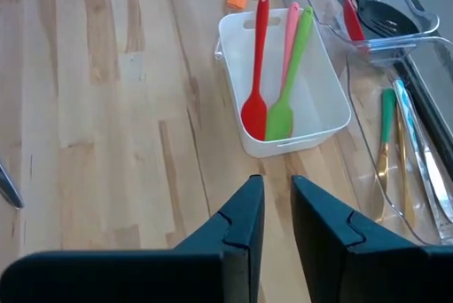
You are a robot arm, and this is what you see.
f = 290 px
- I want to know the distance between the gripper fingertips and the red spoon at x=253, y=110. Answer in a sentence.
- The red spoon at x=253, y=110 is located 0.302 m from the end effector's fingertips.
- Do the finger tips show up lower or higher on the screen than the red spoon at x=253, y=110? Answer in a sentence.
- The finger tips are lower in the photo.
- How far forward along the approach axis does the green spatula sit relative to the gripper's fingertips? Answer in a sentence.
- In the gripper's forward direction, the gap from the tips to the green spatula measures 0.295 m.
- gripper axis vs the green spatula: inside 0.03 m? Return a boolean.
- false
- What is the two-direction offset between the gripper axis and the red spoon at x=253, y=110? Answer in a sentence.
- The alignment correction needed for the red spoon at x=253, y=110 in the gripper frame is 0.014 m to the left and 0.048 m down.
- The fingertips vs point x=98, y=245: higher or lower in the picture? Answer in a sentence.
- The fingertips are higher in the picture.
